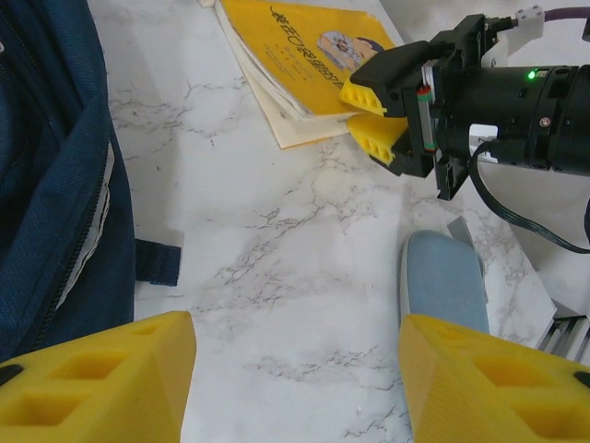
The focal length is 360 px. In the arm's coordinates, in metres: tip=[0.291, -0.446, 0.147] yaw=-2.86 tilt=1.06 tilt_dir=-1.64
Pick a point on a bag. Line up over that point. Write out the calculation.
Bag: pixel (68, 248)
Going straight down, the gripper lands at: (170, 360)
Gap right in the image ~ -0.058 m
Gap up in the image ~ 0.026 m
Image right, in the arm's axes = (cos(yaw), sin(yaw)) = (cos(-2.86), sin(-2.86)) = (-0.961, -0.278)
Image up, in the arm's axes = (-sin(yaw), cos(yaw)) = (0.278, -0.961)
Move = gap right * image right + gap up * image up = -0.058 * (-0.961, -0.278) + 0.026 * (0.278, -0.961) = (0.063, -0.009) m
New position = tip + move = (0.291, -0.446) + (0.063, -0.009) = (0.354, -0.455) m
Distance to move = sqrt(0.063**2 + (-0.009)**2) = 0.064 m
Lined up before the move (within 0.02 m)? 0.064 >= 0.02, so no
